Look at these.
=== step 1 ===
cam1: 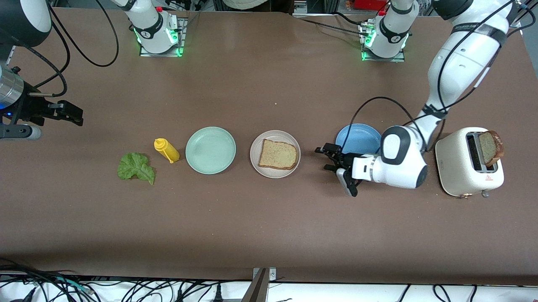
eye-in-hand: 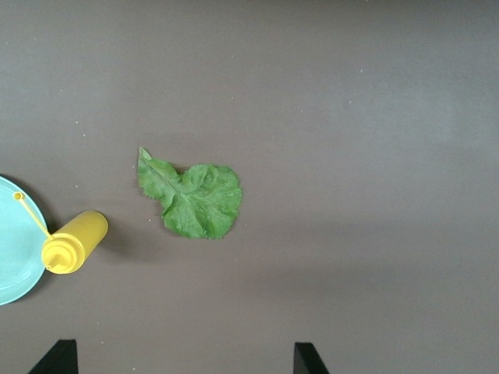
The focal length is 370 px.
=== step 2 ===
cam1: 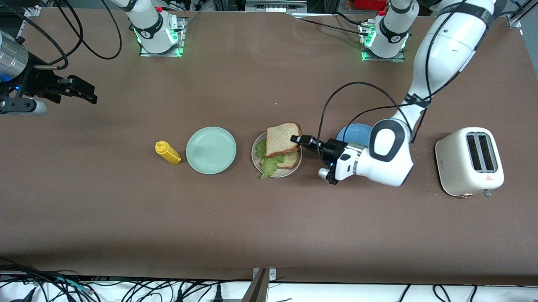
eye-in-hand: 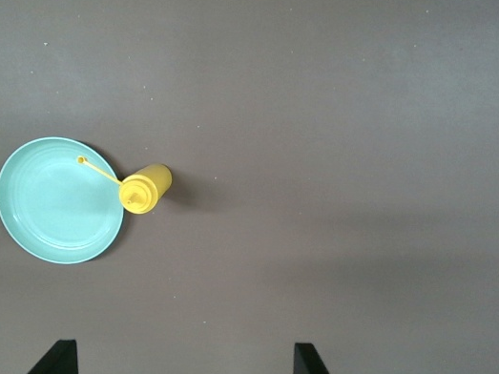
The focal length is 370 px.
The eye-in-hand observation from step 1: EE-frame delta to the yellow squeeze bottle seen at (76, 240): 5.4 inches left, 0.2 inches up and 9.7 inches forward.
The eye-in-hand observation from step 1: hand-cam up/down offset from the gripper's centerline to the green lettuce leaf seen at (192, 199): 1.6 inches up.
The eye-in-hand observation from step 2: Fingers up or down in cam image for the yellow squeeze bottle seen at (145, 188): Up.
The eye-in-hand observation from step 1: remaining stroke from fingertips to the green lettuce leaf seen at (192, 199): 15.1 inches.
